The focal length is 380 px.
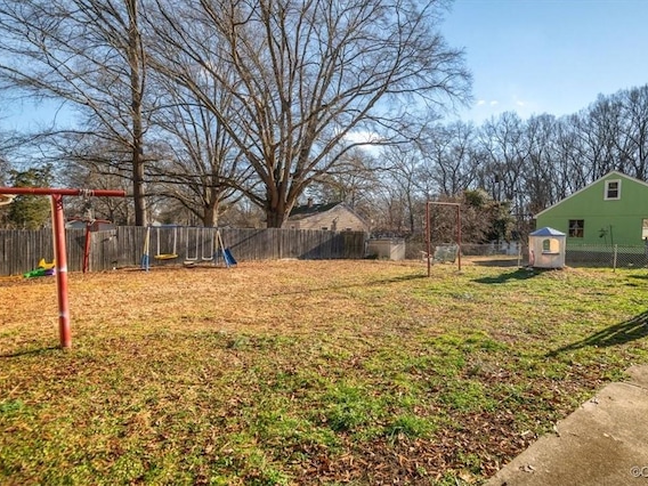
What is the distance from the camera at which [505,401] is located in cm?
304

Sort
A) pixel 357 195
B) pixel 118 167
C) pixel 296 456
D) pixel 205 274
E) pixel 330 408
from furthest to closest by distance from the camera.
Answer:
pixel 357 195
pixel 118 167
pixel 205 274
pixel 330 408
pixel 296 456

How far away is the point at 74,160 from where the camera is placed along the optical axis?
52.6 ft

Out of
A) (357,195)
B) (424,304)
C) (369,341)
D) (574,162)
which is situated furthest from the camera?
(574,162)

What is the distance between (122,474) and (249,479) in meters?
0.73

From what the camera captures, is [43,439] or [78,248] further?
[78,248]

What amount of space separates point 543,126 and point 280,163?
35159 mm

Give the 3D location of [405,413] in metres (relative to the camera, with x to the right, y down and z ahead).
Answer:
(0.62, 1.30, 2.84)

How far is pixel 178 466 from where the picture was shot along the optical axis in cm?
225

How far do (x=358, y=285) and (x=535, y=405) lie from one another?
6.88 m

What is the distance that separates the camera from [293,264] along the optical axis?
16.2 metres

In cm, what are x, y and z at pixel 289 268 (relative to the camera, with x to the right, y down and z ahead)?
(-129, 96, 1411)

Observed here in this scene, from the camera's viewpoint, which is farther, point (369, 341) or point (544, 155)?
point (544, 155)

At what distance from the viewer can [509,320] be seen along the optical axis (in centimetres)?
584

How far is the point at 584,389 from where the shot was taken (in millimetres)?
3207

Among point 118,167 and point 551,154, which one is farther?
point 551,154

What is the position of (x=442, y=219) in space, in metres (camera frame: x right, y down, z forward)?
(8.18, -1.62, 25.72)

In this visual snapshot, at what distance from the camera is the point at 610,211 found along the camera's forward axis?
67.2 ft

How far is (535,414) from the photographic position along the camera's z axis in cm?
279

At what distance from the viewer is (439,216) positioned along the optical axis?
25.8 m

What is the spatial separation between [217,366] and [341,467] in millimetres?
1991

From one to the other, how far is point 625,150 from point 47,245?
150 feet

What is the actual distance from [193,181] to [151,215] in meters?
21.5
